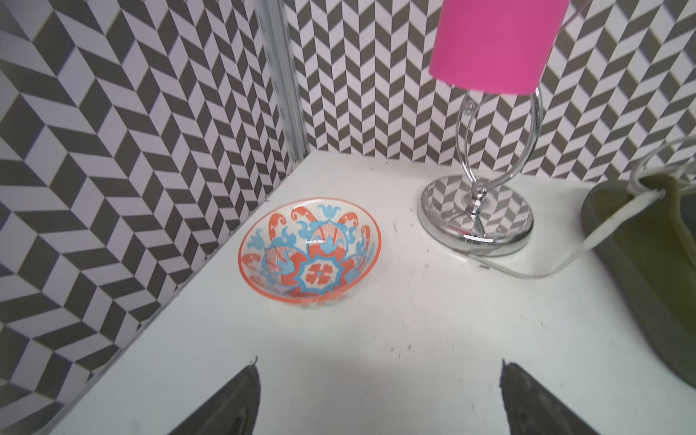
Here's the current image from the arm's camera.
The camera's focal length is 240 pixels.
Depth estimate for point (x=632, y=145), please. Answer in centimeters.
37.2 centimeters

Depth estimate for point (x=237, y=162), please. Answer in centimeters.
38.0 centimeters

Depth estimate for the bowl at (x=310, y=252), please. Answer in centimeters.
26.7 centimeters

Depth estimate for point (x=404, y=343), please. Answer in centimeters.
21.2 centimeters

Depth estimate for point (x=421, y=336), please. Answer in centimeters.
21.7 centimeters

